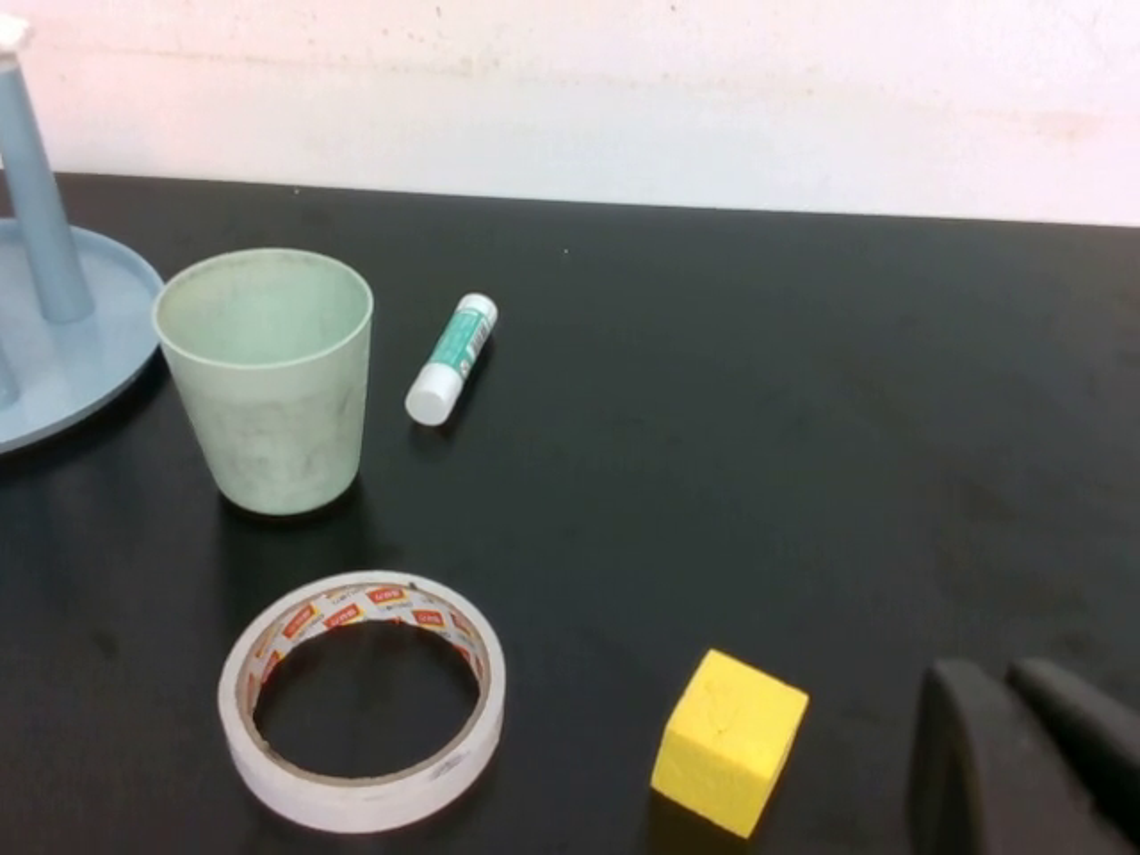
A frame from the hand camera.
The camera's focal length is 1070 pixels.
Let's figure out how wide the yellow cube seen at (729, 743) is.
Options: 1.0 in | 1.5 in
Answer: 1.5 in
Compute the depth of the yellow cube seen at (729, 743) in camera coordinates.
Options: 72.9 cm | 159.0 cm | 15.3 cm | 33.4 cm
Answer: 33.4 cm
